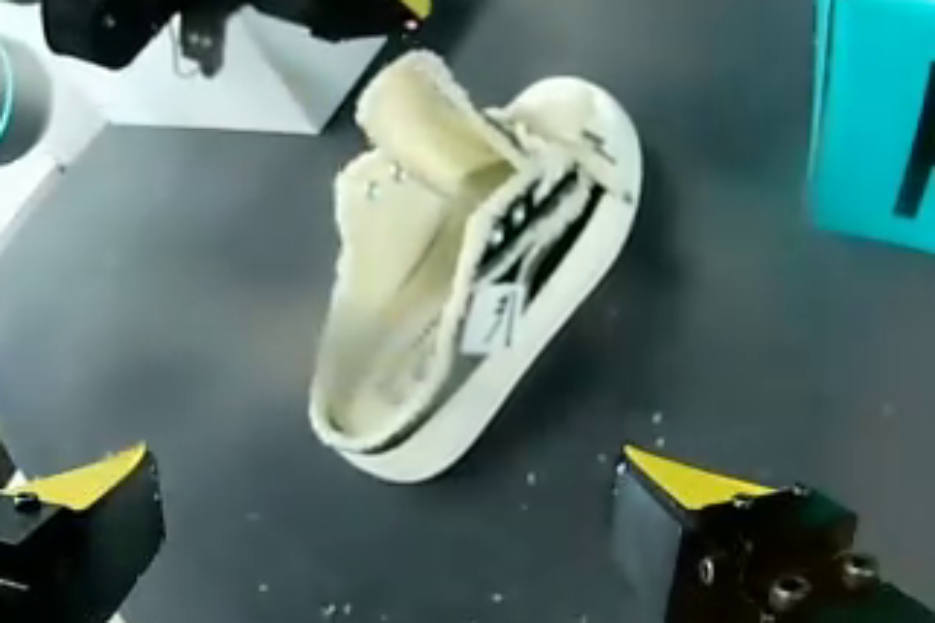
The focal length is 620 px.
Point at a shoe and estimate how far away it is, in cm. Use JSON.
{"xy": [479, 254], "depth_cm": 26.2}
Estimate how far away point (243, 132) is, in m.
0.576
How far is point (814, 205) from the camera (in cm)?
28.0
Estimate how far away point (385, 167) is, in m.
0.307
